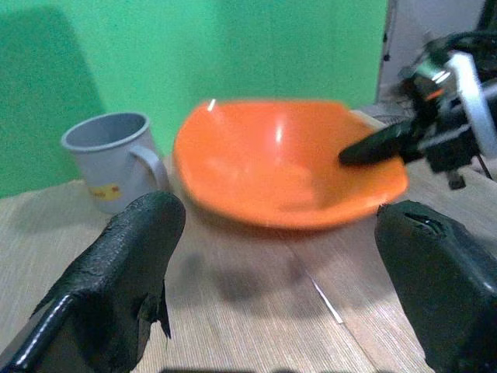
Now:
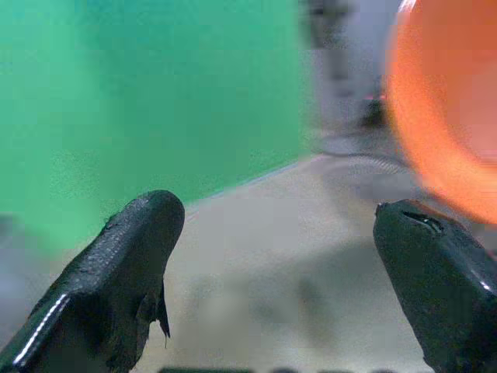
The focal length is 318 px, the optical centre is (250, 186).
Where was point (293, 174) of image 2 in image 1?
[351, 105]
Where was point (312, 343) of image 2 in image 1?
hidden
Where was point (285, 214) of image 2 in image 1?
hidden
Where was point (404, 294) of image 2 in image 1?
on the gripper
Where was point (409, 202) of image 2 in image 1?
on the gripper
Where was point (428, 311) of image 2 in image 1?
on the gripper
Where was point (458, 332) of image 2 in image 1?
on the gripper
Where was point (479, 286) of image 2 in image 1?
on the gripper
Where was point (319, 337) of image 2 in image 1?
hidden
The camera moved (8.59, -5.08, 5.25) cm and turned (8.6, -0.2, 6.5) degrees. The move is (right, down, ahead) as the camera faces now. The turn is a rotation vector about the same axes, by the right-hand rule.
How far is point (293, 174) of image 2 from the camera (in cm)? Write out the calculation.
In image 1: (351, 105)
Lens distortion: small
Without the rotation = (351, 105) rotated by (-8.6, 0.2, -6.5) degrees = (342, 144)
Shift in x = 342 − 293 = 49 px
Pixels from centre = 342 − 250 = 92 px
Depth = (focal length × move right − pixels from centre × move ahead) ÷ shift = (318 × 8.59 − 92 × 5.25) ÷ 49 = (2731.62 − 483) ÷ 49 = 2248.62 ÷ 49 = 45.9 cm
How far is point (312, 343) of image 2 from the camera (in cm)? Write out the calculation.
In image 1: hidden, so can't triangulate
Estimated depth ≈ 22.2 cm
